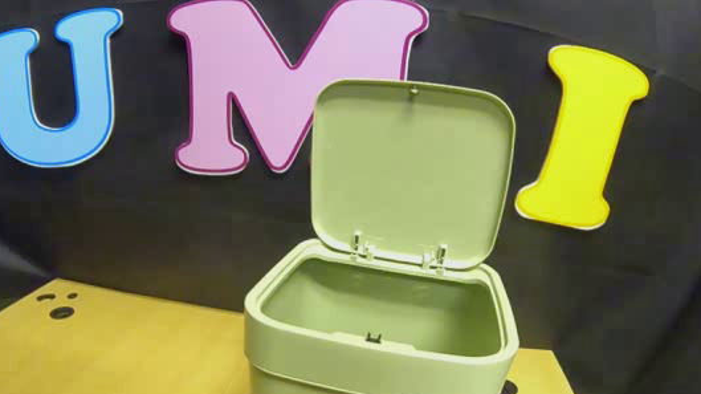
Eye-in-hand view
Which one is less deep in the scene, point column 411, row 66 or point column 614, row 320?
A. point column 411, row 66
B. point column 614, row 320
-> A.
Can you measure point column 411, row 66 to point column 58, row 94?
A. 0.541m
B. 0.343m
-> A.
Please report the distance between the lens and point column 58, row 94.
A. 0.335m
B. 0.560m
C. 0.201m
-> B.
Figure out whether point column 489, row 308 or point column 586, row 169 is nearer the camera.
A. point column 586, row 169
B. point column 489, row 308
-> B.
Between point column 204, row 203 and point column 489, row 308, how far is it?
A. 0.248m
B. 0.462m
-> B.
